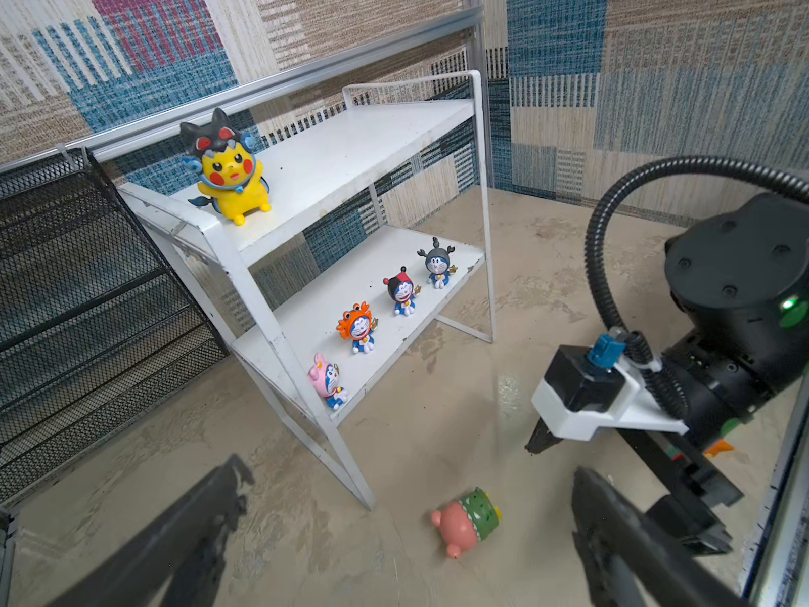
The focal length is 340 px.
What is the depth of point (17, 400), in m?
0.508
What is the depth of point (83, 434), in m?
0.560
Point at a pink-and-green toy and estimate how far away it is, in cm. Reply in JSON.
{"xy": [467, 519], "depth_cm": 34.2}
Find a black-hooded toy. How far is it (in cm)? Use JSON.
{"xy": [437, 258], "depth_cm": 39.4}
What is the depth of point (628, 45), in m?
0.617
